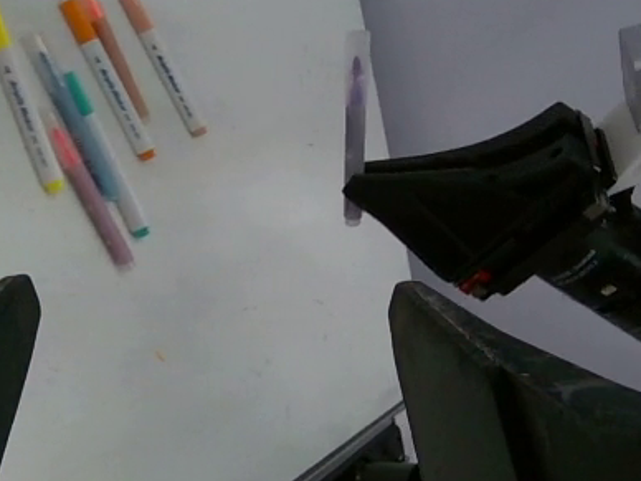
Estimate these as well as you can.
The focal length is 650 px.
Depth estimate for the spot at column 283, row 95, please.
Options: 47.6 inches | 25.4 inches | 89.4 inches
25.4 inches
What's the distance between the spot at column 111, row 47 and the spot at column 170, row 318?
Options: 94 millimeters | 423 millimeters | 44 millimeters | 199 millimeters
199 millimeters
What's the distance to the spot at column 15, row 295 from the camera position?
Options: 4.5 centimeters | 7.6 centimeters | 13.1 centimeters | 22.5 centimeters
13.1 centimeters
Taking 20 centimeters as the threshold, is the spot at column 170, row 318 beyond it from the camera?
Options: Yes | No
Yes
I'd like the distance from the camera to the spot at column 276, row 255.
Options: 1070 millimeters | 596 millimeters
596 millimeters
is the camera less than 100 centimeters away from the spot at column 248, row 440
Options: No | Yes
Yes
